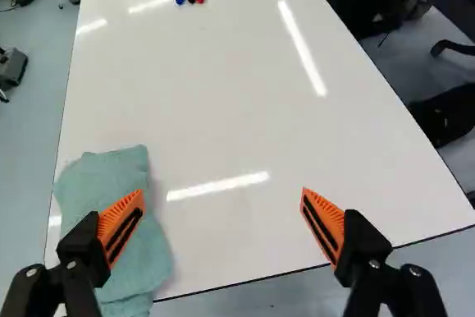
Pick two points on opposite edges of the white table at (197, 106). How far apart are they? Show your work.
Physical size ≈ 60.1 cm
Endpoints: (60, 136), (377, 69)
Size in pixels = sqrt((377 - 60)^2 + (136 - 69)^2) = 324 px
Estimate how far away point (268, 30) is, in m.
0.400
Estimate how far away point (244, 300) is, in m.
0.865
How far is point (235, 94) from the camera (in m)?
0.356
